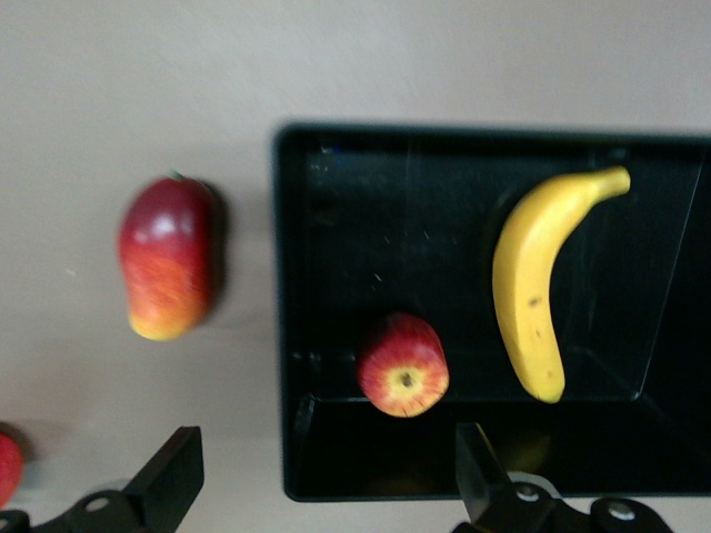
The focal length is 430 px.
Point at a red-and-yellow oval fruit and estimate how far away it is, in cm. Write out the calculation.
Location: (167, 258)
Opposite edges: (160, 179), (185, 332)
Size in pixels = sqrt((185 - 160)^2 + (332 - 179)^2) = 155 px
True size: about 10.7 cm
Depth = focal length * true size / size in pixels = 430 * 10.7 / 155 = 29.7 cm
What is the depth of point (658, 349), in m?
0.36
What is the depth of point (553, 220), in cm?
29.7
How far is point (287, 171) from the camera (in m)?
0.25
